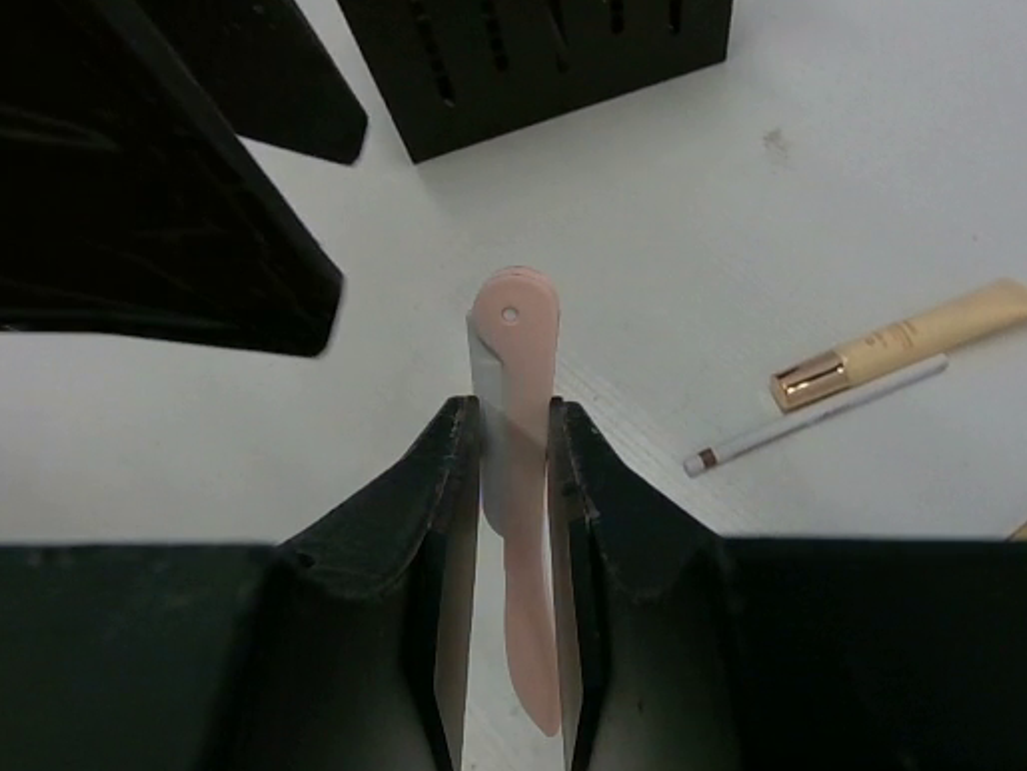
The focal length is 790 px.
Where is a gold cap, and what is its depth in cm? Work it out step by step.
Position in the image: (820, 378)
Endpoints: (773, 395), (844, 367)
Size in the image = sqrt((844 - 773)**2 + (395 - 367)**2) = 76 px
True size ~ 3.3 cm
Distance = focal length * true size / size in the image = 790 * 3.3 / 76 = 34.3 cm
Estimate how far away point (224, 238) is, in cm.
9.8
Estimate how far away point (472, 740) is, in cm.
31.8
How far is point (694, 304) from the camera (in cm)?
38.4
